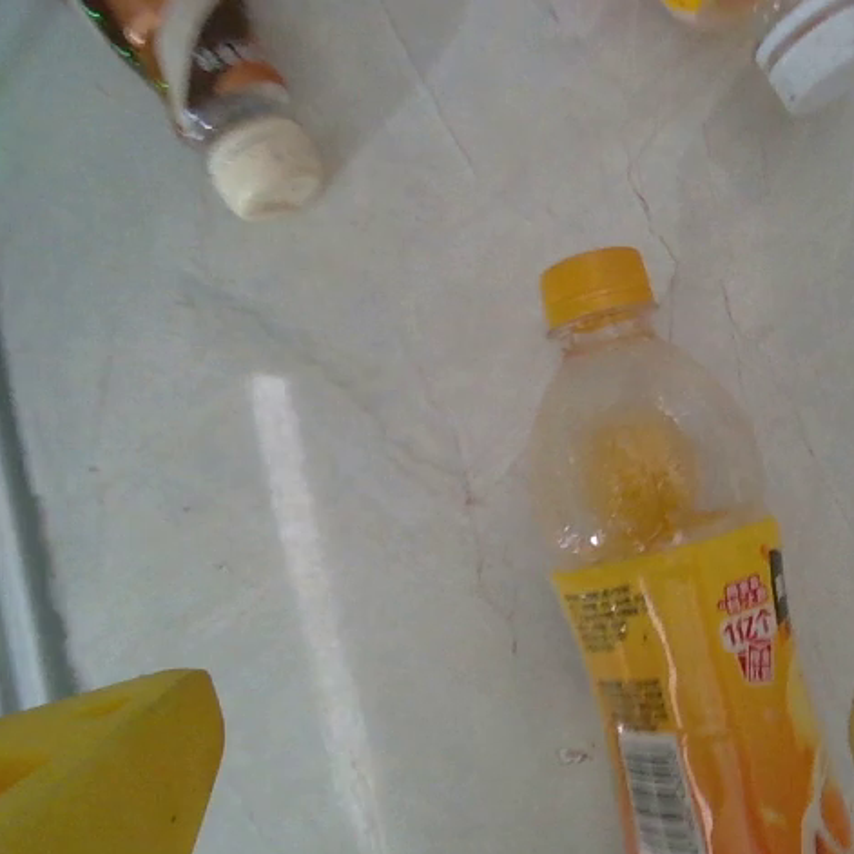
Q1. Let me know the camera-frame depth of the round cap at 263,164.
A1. 21.3 cm

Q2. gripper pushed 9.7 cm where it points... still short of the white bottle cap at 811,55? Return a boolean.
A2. True

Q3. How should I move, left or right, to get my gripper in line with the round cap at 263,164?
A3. Left

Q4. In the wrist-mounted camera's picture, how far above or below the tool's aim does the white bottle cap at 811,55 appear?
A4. 8.1 cm up

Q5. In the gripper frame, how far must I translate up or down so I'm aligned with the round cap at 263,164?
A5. 5.2 cm up

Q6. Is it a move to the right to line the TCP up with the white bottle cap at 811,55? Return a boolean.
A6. True

